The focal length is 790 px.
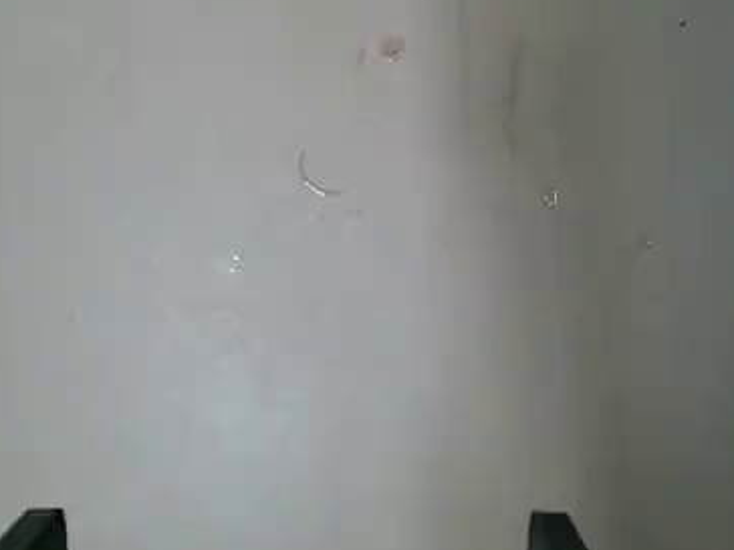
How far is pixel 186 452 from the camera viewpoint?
0.59 metres

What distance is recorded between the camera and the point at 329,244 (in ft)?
1.82

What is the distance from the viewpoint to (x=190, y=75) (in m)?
0.54

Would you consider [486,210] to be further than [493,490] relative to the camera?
No

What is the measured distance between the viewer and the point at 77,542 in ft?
1.99

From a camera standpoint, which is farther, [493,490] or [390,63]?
[493,490]

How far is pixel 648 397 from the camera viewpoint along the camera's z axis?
1.862 feet

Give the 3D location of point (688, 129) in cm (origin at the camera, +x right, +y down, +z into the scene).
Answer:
(21.6, -9.8, 53.1)

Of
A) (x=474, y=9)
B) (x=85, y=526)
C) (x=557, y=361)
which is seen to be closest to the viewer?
(x=474, y=9)

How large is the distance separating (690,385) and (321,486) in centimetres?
27.8

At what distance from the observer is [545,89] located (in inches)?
20.81

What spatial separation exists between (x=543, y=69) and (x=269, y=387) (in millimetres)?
296

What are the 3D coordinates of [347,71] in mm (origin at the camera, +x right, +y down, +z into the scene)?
(-13, -139, 531)

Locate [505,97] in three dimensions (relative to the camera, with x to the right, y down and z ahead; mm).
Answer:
(93, -120, 531)

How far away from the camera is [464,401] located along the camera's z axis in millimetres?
573

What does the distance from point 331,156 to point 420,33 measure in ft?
0.33

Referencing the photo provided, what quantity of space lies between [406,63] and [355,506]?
1.071 ft

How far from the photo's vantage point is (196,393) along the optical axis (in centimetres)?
58.0

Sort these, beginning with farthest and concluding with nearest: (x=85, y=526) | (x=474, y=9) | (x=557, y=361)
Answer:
(x=85, y=526), (x=557, y=361), (x=474, y=9)

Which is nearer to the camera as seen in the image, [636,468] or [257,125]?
[257,125]

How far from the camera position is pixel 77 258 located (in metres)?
0.56

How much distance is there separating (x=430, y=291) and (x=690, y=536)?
0.27 m

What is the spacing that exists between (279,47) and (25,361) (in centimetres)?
29.9
